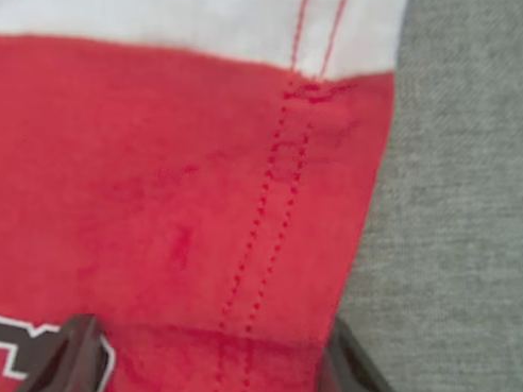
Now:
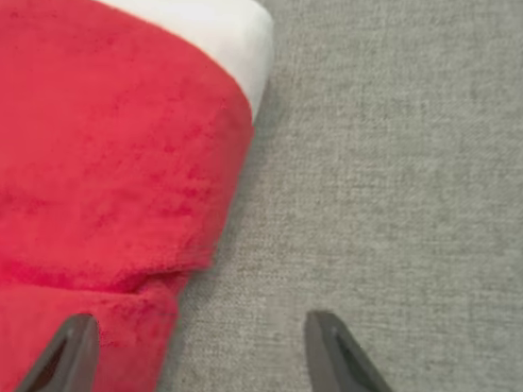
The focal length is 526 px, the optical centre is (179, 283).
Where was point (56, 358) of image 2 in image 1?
on the gripper
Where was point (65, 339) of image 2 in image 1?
on the gripper
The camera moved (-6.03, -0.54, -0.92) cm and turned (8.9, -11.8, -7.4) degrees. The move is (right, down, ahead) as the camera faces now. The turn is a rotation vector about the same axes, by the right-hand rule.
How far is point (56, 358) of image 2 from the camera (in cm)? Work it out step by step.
Same point in image 1: it moves with the camera, so can't triangulate
Depth by eye ≈ 9.1 cm
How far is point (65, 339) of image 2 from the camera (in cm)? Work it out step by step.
Same point in image 1: it moves with the camera, so can't triangulate
Depth by eye ≈ 9.4 cm
